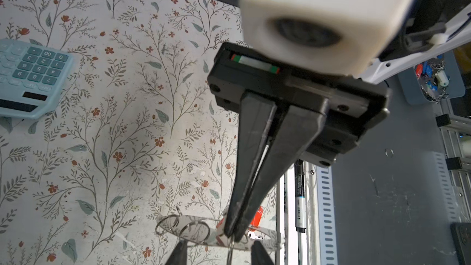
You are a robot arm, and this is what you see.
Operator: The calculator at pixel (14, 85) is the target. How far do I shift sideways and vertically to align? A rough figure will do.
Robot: Left: 33 cm, up: 4 cm
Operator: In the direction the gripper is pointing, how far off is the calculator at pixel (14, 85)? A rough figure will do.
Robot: Around 26 cm
